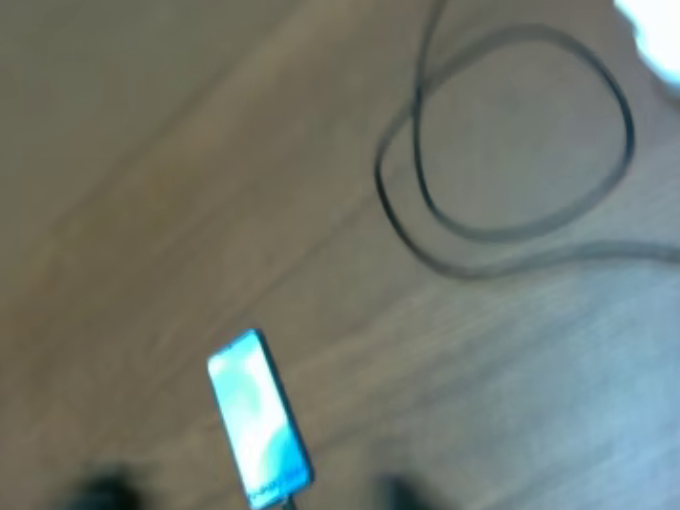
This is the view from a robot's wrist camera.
- What depth would a depth sensor at the camera report for the phone, in millimetres? Roughly is fine. Number only.
= 603
- Need to know how long the phone is before moving on. [millimetres] Roughly is fine. Number only.
= 157
